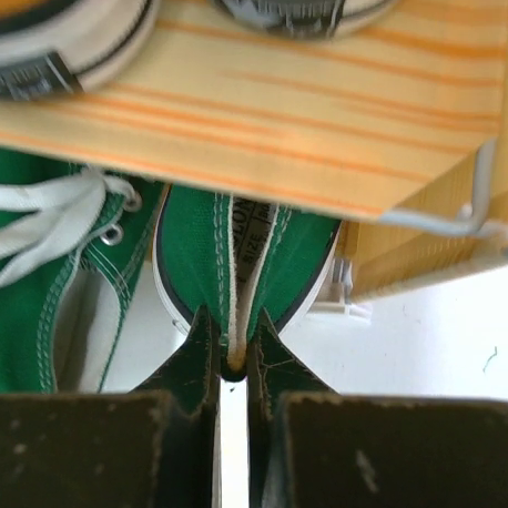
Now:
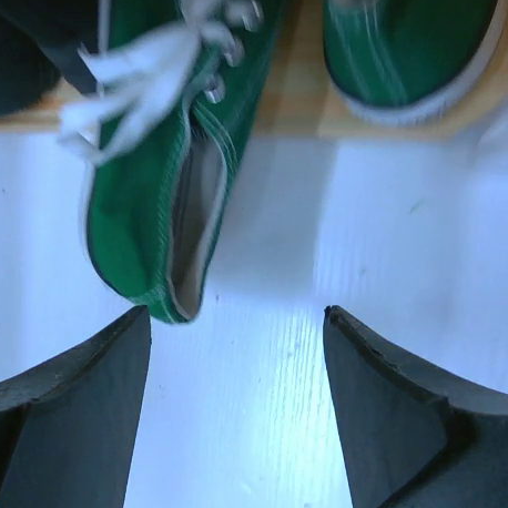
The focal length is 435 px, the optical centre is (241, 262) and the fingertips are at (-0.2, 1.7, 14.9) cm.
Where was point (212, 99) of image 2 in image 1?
[108, 243]
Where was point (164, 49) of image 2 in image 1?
[67, 192]
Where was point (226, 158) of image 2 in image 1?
[119, 294]
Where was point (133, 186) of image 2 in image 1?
[5, 322]
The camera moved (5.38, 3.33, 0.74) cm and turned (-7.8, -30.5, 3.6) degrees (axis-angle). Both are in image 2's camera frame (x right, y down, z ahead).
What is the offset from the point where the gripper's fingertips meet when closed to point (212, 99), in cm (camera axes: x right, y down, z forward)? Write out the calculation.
Same point in image 1: (108, 243)
Lens distortion: small
Without the rotation = (108, 243) rotated by (7.8, 30.5, -3.6) degrees = (343, 183)
Parallax in x = 343 - 212 = 131 px
Pixels from centre = 343 - 241 = 102 px
Depth = (focal length · move right - pixels from centre · move ahead) / parallax = (435 · 5.38 - 102 · 0.74) / 131 = (2340.3 - 75.48) / 131 = 2264.82 / 131 = 17.3 cm
Right of the camera = (x - centre x) · depth / focal length = (212 - 241) · 17.3 / 435 = -1.2 cm
Down from the camera = (y - centre y) · depth / focal length = (99 - 262) · 17.3 / 435 = -6.5 cm
From the fingertips = (right, down, depth) - fingertips = (-1.2, -6.5, 17.3) - (-0.2, 1.7, 14.9) = (-1.0, -8.2, 2.4) cm
Between the fingers? no
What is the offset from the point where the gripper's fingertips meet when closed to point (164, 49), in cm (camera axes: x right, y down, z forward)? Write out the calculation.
Same point in image 1: (67, 192)
Lens distortion: small
Without the rotation = (67, 192) rotated by (7.8, 30.5, -3.6) degrees = (301, 138)
Parallax in x = 301 - 164 = 137 px
Pixels from centre = 301 - 241 = 60 px
Depth = (focal length · move right - pixels from centre · move ahead) / parallax = (435 · 5.38 - 60 · 0.74) / 137 = (2340.3 - 44.4) / 137 = 2295.9 / 137 = 16.8 cm
Right of the camera = (x - centre x) · depth / focal length = (164 - 241) · 16.8 / 435 = -3.0 cm
Down from the camera = (y - centre y) · depth / focal length = (49 - 262) · 16.8 / 435 = -8.2 cm
From the fingertips = (right, down, depth) - fingertips = (-3.0, -8.2, 16.8) - (-0.2, 1.7, 14.9) = (-2.8, -9.9, 1.9) cm
Between the fingers? no
